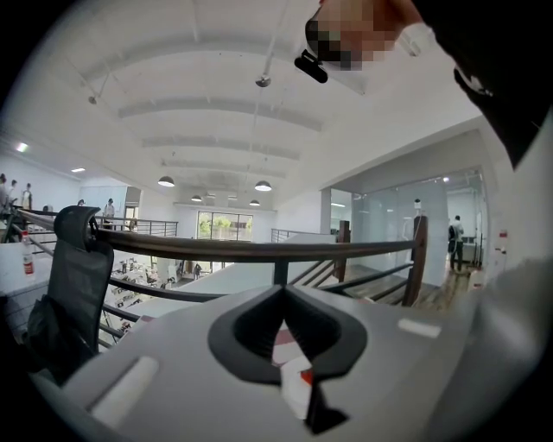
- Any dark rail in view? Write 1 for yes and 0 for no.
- 1
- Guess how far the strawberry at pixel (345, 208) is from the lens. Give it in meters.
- can't see any strawberry
